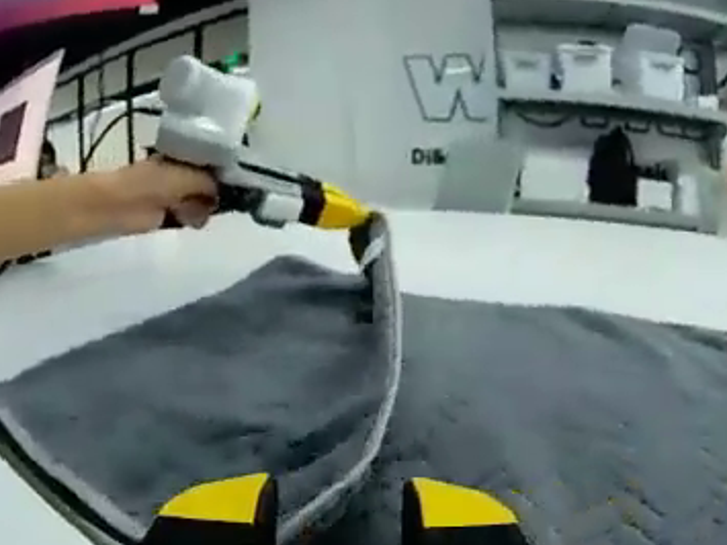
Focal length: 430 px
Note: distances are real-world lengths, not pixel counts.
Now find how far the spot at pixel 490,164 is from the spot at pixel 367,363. 2.051 m.
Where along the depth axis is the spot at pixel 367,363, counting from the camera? 0.263 m.
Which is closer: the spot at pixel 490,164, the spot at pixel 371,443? The spot at pixel 371,443.
